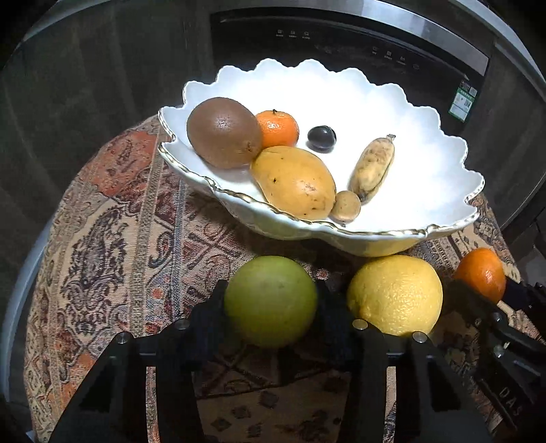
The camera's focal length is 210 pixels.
<question>Distance of the banana @ (373, 168) from camera < 7 cm? Format: JSON</question>
<answer>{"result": false}</answer>
<question>If I'm looking through this camera, how far away is the green apple @ (271, 300), in cm? Format: JSON</question>
<answer>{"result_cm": 8.5}</answer>
<question>Is the dark plum @ (321, 137) nearer to the camera than the mango @ (295, 182), or the other way round? Format: JSON</question>
<answer>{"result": "mango"}</answer>
<question>Which is farther away in this picture, the big yellow citrus @ (393, 294) or the white scalloped bowl @ (426, 177)? Format: JSON</question>
<answer>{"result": "white scalloped bowl"}</answer>
